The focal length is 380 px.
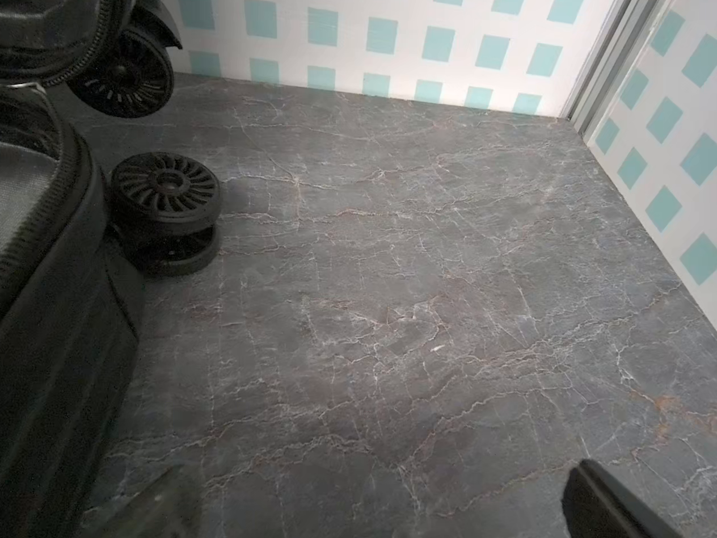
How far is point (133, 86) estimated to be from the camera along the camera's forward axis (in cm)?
21.6

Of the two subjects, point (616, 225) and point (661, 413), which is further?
point (616, 225)

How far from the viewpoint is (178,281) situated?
0.751 feet

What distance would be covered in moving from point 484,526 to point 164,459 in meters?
0.14

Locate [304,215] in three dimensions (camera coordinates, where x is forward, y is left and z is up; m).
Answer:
(0.275, 0.037, 0.035)

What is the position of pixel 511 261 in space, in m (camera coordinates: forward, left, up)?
(0.266, -0.110, 0.005)

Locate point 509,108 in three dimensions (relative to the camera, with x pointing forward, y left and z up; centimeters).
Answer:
(45.3, -18.3, 18.0)

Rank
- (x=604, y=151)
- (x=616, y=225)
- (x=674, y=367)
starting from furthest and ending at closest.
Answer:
(x=604, y=151)
(x=616, y=225)
(x=674, y=367)

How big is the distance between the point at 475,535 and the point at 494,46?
42.8 cm

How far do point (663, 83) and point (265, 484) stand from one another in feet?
1.51

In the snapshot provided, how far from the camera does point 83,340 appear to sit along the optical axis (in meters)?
0.14

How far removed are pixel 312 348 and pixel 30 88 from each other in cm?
15.4

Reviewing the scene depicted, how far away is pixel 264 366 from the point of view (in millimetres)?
198

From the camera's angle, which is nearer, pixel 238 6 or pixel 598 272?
pixel 598 272

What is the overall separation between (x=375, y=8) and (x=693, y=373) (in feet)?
1.29

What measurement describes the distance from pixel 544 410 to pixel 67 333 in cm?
21.0

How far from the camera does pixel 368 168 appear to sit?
12.62 inches

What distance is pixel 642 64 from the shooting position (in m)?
0.38

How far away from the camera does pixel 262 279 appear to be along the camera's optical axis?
0.771ft

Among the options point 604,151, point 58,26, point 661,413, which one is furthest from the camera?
point 604,151

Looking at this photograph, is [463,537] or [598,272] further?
[598,272]

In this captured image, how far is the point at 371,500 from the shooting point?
0.16 m

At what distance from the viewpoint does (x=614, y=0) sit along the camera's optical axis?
377 millimetres
